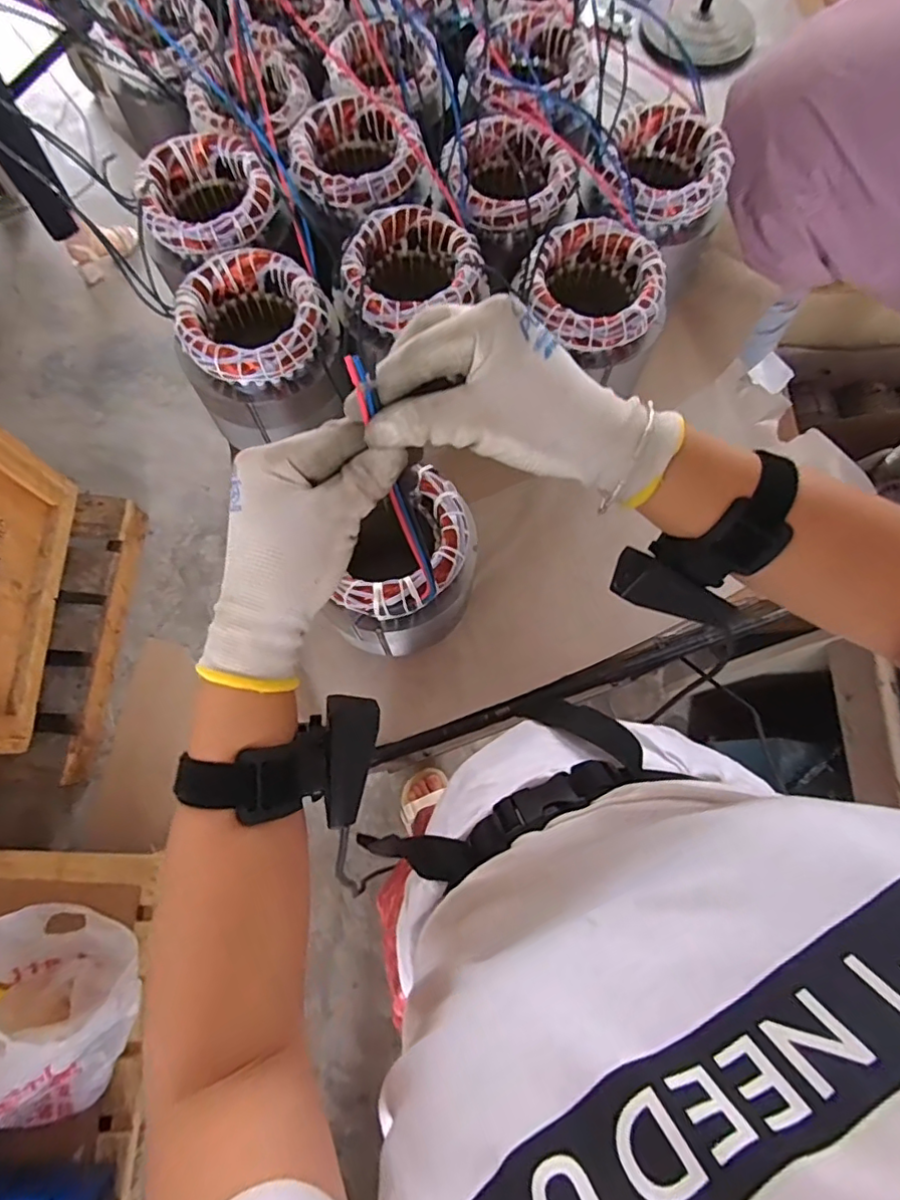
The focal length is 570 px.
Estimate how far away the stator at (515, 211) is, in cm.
59.8
